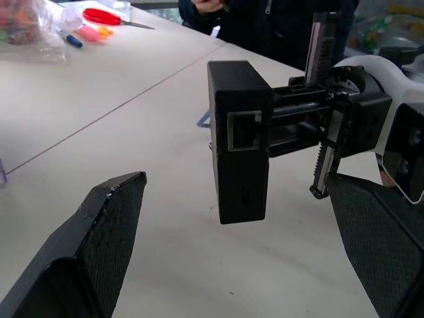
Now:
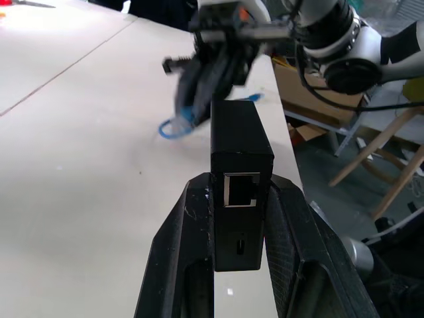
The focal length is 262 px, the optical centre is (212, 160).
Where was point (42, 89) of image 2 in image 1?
[128, 103]
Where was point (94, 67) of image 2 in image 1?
[178, 87]
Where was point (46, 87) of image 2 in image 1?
[132, 102]
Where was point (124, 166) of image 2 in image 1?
[192, 198]
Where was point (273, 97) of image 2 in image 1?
hidden
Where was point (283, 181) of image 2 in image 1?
on the gripper
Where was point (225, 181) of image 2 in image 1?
on the gripper
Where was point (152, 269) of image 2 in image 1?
on the gripper
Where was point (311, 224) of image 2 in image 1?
on the gripper
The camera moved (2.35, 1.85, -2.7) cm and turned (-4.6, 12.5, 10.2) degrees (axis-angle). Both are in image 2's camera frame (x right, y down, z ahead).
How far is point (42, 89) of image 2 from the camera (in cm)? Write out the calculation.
In image 1: (128, 103)
Lens distortion: small
Without the rotation = (128, 103) rotated by (4.6, -12.5, -10.2) degrees = (44, 97)
Disparity in y = 97 − 89 = 8 px, too small to triangulate
Estimated depth ≈ 34.5 cm
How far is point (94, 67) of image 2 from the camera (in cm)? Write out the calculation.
In image 1: (178, 87)
Lens distortion: small
Without the rotation = (178, 87) rotated by (4.6, -12.5, -10.2) degrees = (100, 72)
Disparity in x = 100 − 94 = 6 px, too small to triangulate
Estimated depth ≈ 42.2 cm
